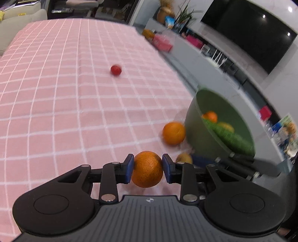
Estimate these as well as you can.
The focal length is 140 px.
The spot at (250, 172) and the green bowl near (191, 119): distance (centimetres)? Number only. 14.4
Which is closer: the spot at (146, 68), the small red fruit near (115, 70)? small red fruit near (115, 70)
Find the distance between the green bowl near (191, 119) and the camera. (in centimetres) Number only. 25.1
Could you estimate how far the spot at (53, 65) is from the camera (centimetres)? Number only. 27.5
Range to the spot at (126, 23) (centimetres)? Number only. 235.3
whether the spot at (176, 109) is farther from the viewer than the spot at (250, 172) Yes
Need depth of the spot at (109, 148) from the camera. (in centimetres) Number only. 21.7
